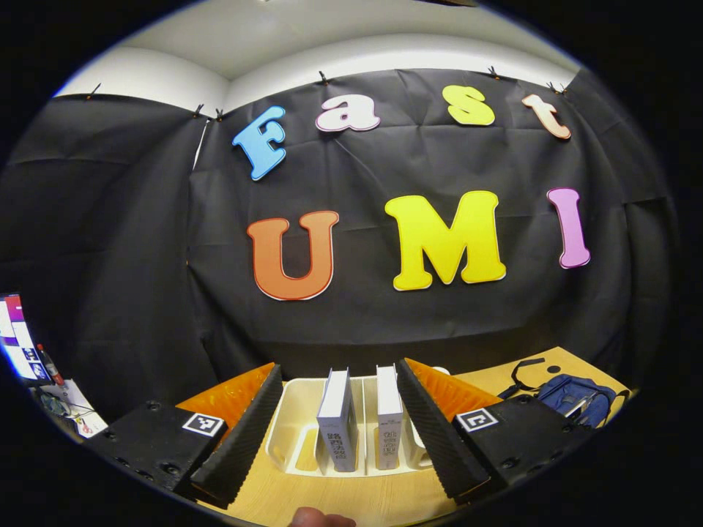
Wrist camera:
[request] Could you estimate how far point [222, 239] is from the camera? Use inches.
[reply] Roughly 29 inches
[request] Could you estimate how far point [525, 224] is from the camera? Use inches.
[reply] Roughly 22 inches
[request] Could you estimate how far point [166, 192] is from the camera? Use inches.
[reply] Roughly 24 inches
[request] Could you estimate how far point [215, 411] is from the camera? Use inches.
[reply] Roughly 3 inches
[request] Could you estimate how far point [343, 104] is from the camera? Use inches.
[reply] Roughly 28 inches
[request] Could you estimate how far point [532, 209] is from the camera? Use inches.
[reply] Roughly 22 inches
